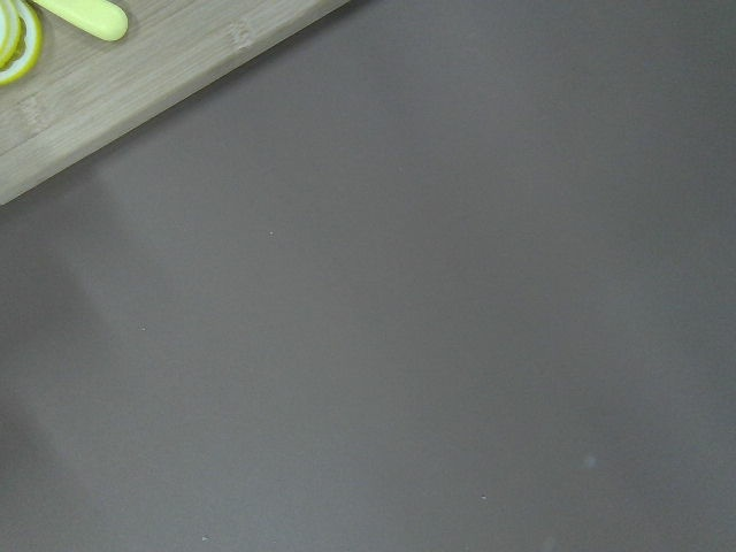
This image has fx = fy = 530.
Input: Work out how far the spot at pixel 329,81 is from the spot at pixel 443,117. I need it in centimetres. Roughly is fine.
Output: 8 cm
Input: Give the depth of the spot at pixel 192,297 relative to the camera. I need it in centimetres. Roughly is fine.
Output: 34 cm
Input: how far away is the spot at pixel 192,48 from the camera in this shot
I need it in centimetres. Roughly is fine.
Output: 32 cm
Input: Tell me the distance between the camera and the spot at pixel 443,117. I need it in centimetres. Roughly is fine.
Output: 35 cm
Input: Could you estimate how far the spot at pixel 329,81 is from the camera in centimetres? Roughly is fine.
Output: 35 cm
